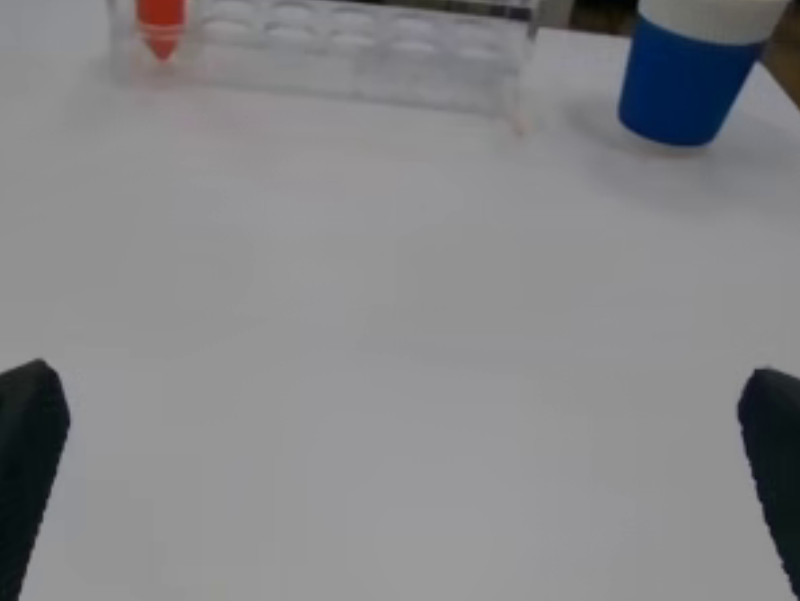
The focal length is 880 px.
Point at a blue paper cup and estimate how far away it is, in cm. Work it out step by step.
Pixel: (712, 1)
Endpoints: (633, 39), (755, 60)
Apparent size = √((755 − 633)² + (60 − 39)²) = 124 px
Real size ≈ 6.4 cm
Distance from the camera = focal length × real size / apparent size = 880 × 6.4 / 124 = 45.4 cm
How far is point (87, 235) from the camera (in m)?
0.391
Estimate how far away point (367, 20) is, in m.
0.589
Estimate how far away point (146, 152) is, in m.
0.448
